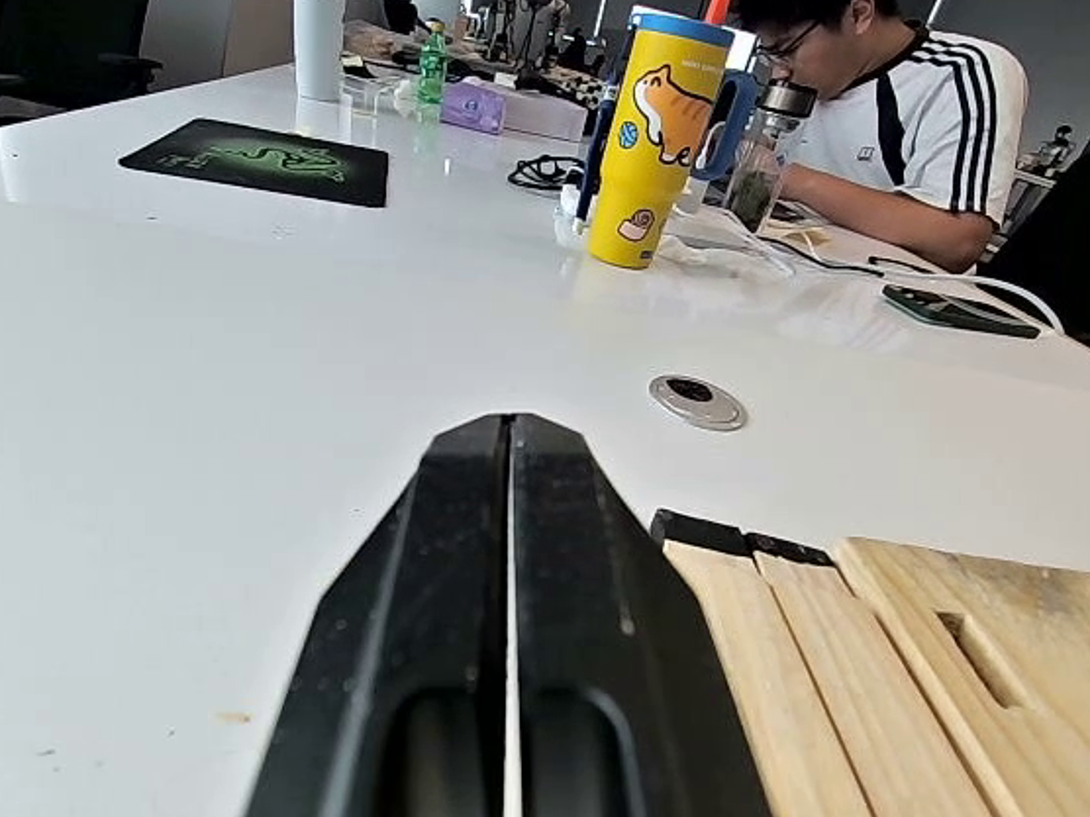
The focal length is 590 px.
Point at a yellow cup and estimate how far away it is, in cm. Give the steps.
Position in the image: (675, 69)
Edge pixels: (610, 132), (697, 151)
Apparent span = √((697 - 610)² + (151 - 132)²) = 89 px
Real span ≈ 8.0 cm
Depth = focal length · real span / apparent span = 590 · 8.0 / 89 = 53.0 cm
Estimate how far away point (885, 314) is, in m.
0.62
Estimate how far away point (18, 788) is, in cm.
13.5
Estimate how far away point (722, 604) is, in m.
0.20
